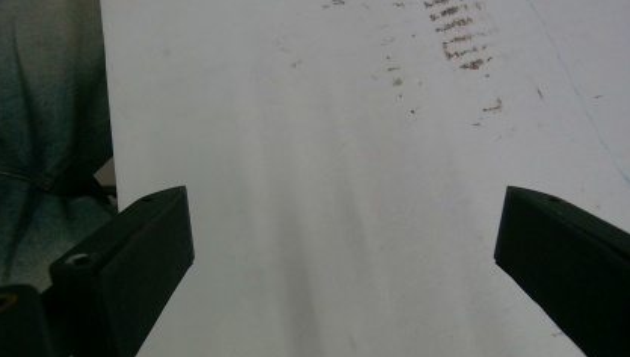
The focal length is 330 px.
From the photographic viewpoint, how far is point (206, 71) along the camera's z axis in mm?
215

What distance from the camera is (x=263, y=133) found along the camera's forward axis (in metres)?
0.205

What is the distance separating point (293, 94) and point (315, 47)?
0.038m

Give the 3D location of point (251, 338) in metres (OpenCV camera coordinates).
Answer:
(-0.034, 0.085, 0.173)

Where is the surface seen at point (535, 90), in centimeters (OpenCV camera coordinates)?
(14.7, -5.9, 21.8)

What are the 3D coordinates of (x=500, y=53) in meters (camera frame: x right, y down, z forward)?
(0.128, -0.086, 0.225)

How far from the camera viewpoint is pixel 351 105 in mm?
211

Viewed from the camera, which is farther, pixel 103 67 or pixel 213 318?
pixel 103 67

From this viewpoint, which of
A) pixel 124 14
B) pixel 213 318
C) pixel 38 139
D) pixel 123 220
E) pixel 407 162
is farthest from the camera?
pixel 38 139

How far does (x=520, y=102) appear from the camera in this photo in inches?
8.46

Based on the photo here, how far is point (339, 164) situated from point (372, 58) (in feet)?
0.258

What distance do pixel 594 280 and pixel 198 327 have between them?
17.0 cm

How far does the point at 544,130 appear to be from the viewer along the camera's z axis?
210 mm

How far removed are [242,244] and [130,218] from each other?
0.373 feet

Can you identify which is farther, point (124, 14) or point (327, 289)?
point (124, 14)

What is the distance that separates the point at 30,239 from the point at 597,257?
0.381 m

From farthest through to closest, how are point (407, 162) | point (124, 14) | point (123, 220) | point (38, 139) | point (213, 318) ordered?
point (38, 139) → point (124, 14) → point (407, 162) → point (213, 318) → point (123, 220)

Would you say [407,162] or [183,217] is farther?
[407,162]

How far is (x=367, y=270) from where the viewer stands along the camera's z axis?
184 mm

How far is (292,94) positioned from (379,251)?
112 millimetres

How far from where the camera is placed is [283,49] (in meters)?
0.221

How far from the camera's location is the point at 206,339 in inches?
6.79

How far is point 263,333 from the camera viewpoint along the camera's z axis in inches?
6.84
